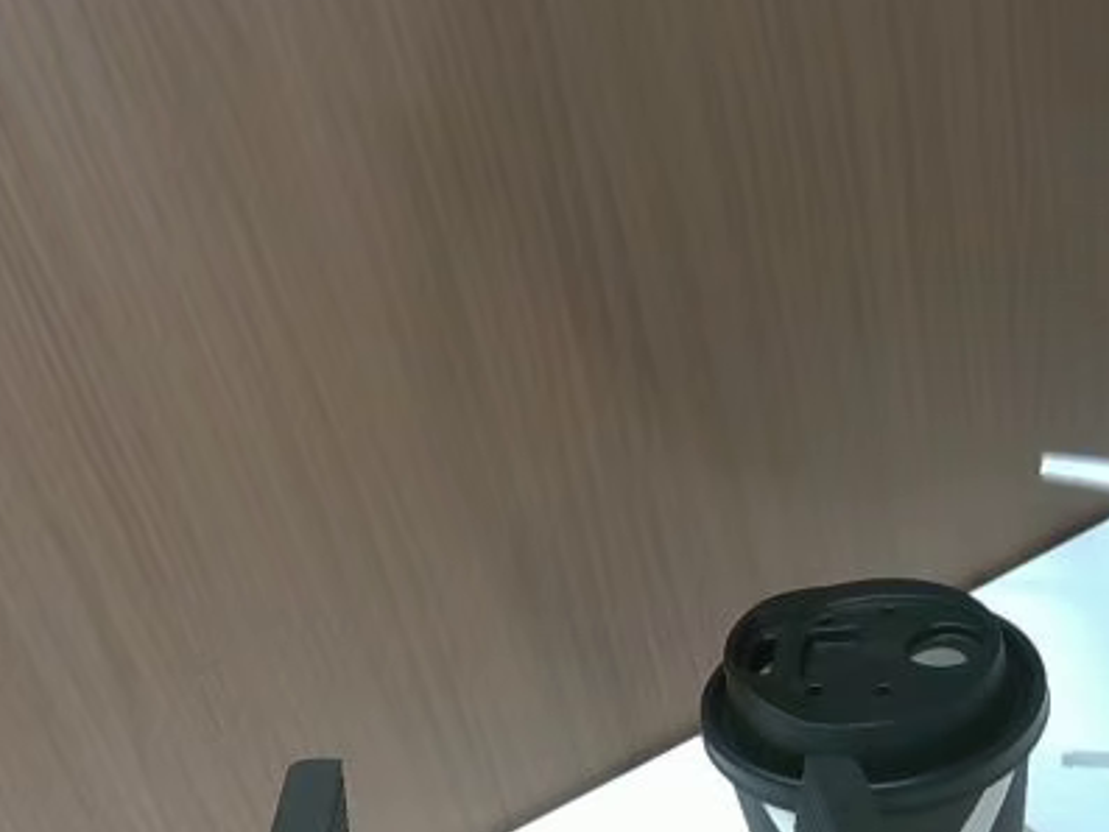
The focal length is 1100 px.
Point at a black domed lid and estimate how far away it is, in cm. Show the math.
Pixel: (886, 674)
Edge pixels: (703, 702), (1043, 677)
Span in pixels = √((1043 - 703)² + (702 - 677)²) = 341 px
Real span ≈ 8.5 cm
Depth = focal length · real span / span in pixels = 1100 · 8.5 / 341 = 27.4 cm
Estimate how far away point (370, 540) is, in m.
0.380
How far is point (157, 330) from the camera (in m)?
0.331
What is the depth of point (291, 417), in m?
0.356
